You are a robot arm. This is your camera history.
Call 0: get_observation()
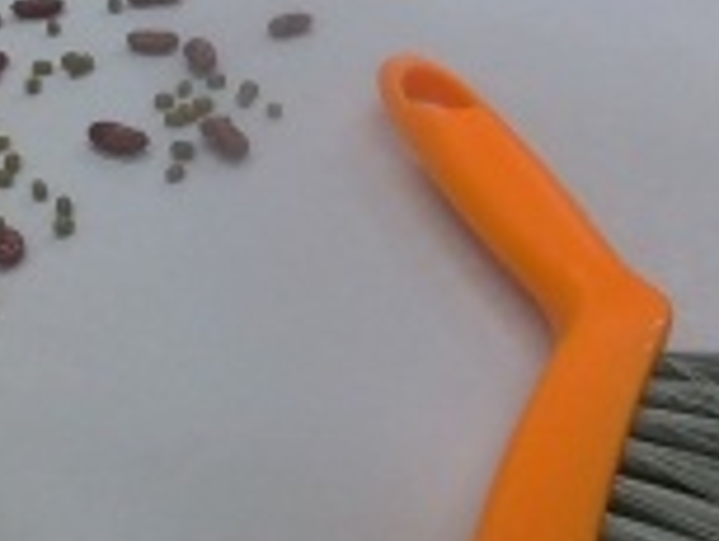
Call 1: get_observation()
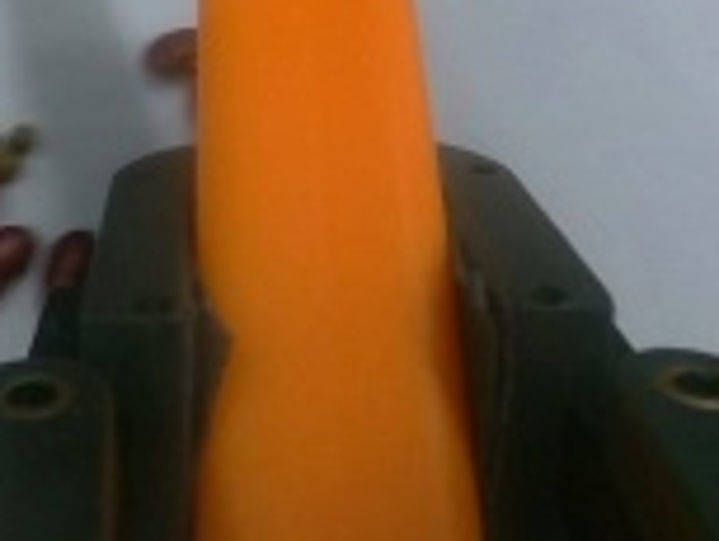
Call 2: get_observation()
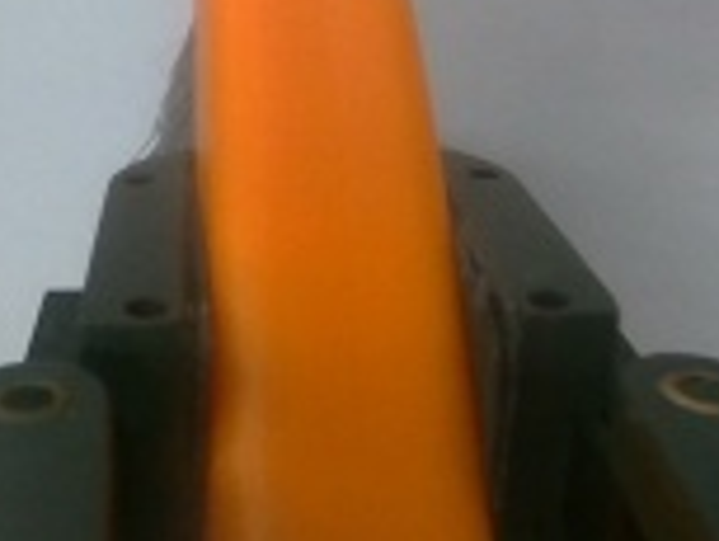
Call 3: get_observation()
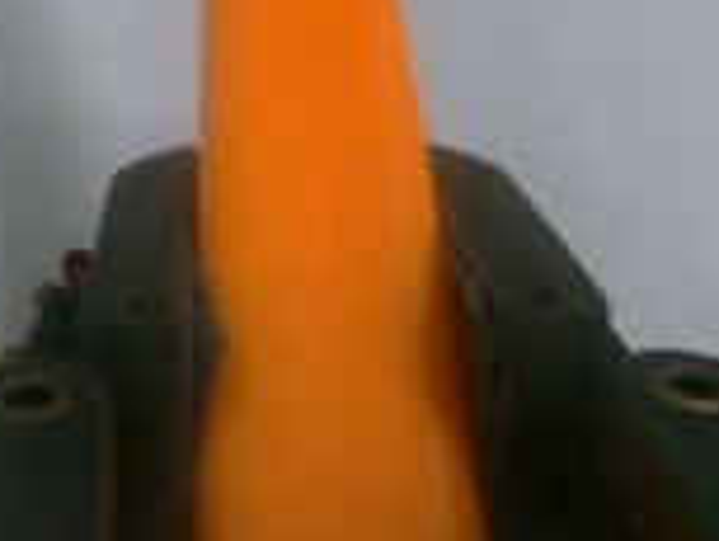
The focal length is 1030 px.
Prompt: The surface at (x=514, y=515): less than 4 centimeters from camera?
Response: No.

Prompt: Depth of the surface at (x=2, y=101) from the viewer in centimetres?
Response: 18.1

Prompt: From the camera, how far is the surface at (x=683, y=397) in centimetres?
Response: 7.3

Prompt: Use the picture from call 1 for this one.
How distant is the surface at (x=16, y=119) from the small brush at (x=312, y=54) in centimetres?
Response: 9.0

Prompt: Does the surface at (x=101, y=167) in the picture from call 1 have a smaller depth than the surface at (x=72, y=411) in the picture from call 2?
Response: No.

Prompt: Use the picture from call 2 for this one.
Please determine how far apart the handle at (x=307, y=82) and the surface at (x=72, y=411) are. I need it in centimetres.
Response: 3.5

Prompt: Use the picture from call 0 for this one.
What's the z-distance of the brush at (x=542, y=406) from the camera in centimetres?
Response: 18.3

